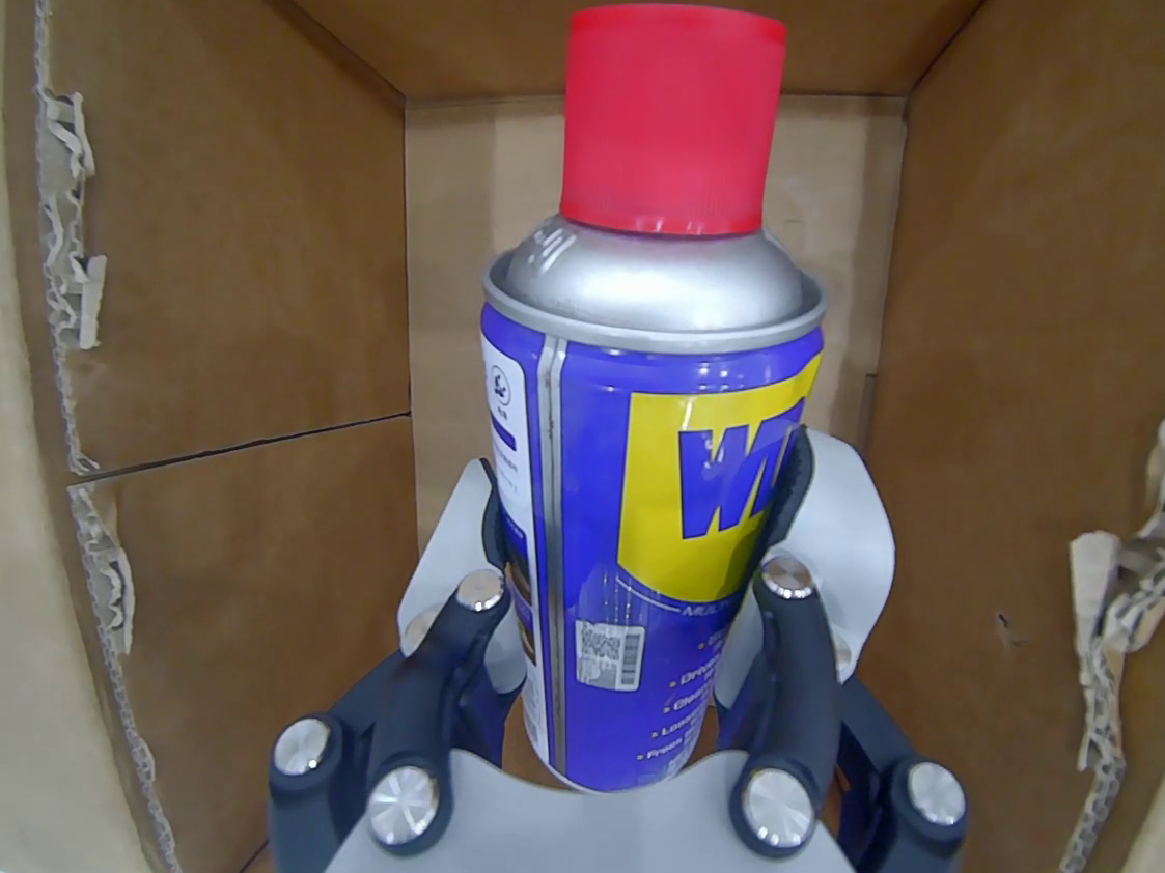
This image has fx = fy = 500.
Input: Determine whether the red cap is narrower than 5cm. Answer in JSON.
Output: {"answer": true}
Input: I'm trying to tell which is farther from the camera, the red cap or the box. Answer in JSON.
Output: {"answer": "box"}
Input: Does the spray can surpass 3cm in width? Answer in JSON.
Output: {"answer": true}
